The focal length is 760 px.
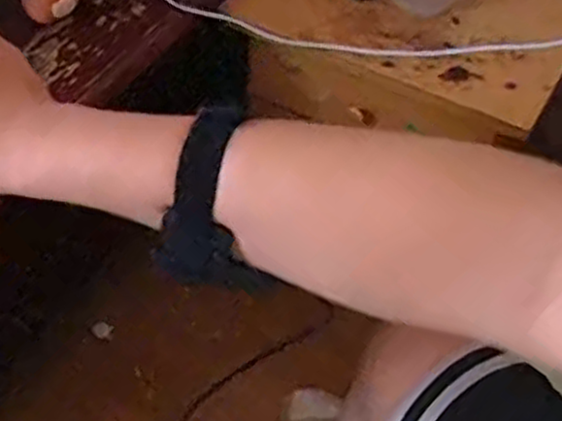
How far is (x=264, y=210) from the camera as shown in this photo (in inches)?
13.35

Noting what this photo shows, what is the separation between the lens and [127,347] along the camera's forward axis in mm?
1074

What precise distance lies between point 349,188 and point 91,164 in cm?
13.4

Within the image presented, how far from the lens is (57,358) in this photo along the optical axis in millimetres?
1049

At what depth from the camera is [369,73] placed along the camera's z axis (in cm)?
92.0

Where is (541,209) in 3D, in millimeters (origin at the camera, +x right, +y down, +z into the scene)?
(103, -1, 316)

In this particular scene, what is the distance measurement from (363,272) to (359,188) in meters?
0.038

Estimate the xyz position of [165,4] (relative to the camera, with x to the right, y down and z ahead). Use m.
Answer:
(-0.142, -0.252, 0.917)

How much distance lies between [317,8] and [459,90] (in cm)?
20.9

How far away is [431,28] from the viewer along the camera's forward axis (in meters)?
0.976

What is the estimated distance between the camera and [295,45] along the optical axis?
92.0 cm

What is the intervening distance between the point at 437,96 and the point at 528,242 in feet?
2.001

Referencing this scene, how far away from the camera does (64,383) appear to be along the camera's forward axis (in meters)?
1.051

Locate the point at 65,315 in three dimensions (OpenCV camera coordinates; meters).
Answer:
(-0.303, 0.147, 1.052)

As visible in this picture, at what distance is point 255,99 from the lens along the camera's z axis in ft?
3.487

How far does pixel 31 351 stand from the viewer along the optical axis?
1039 mm

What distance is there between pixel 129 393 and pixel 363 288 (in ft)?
2.621
